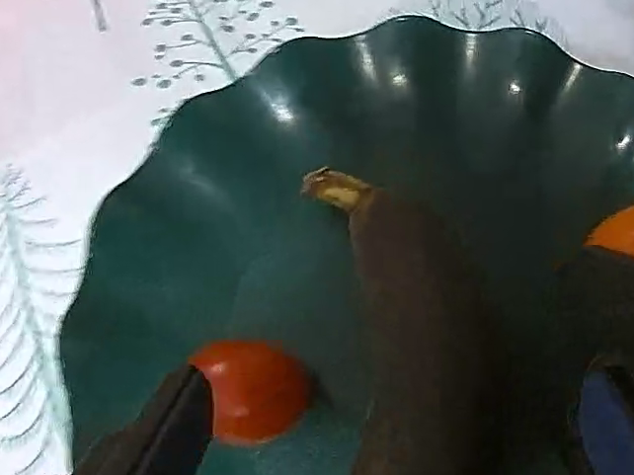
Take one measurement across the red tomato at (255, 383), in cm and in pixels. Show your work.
Physical size ≈ 3.0 cm
Opposite edges: (242, 341), (274, 440)
Size in the image = √((274 − 242)² + (440 − 341)²) = 104 px
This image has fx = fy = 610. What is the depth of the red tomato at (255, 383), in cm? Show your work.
Distance = focal length × physical size ÷ size in the image = 610 × 3.0 ÷ 104 = 17.6 cm
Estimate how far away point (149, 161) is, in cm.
20.0
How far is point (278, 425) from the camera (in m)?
0.164
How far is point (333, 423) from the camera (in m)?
0.181
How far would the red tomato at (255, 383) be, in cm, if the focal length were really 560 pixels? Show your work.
Distance = focal length × physical size ÷ size in the image = 560 × 3.0 ÷ 104 = 16.2 cm
